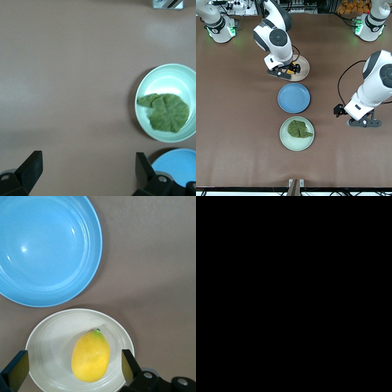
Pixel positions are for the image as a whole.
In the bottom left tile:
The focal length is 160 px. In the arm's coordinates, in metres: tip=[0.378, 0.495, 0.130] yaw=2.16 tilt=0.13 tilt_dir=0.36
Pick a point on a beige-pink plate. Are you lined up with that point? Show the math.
Beige-pink plate: pixel (48, 343)
Where the gripper would land: (81, 312)
Offset right in the picture ≈ -0.063 m
Offset up in the picture ≈ -0.062 m
Picture right, in the arm's axes = (cos(yaw), sin(yaw)) = (cos(2.16), sin(2.16)) = (-0.556, 0.831)
Picture up, in the arm's axes = (-sin(yaw), cos(yaw)) = (-0.831, -0.556)
Move = offset right × picture right + offset up × picture up = -0.063 × (-0.556, 0.831) + (-0.062) × (-0.831, -0.556) = (0.087, -0.018) m
Target = tip + move = (0.378, 0.495) + (0.087, -0.018) = (0.465, 0.477) m
Distance to move = √(0.087² + (-0.018)²) = 0.089 m
Lined up (within 0.02 m)? 0.089 ≥ 0.02, so no
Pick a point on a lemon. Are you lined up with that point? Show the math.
Lemon: pixel (90, 356)
Where the gripper would land: (81, 312)
Offset right in the picture ≈ 0.017 m
Offset up in the picture ≈ -0.054 m
Picture right, in the arm's axes = (cos(yaw), sin(yaw)) = (cos(2.16), sin(2.16)) = (-0.556, 0.831)
Picture up, in the arm's axes = (-sin(yaw), cos(yaw)) = (-0.831, -0.556)
Move = offset right × picture right + offset up × picture up = 0.017 × (-0.556, 0.831) + (-0.054) × (-0.831, -0.556) = (0.035, 0.044) m
Target = tip + move = (0.378, 0.495) + (0.035, 0.044) = (0.413, 0.539) m
Distance to move = √(0.035² + 0.044²) = 0.056 m
Lined up (within 0.02 m)? 0.056 ≥ 0.02, so no
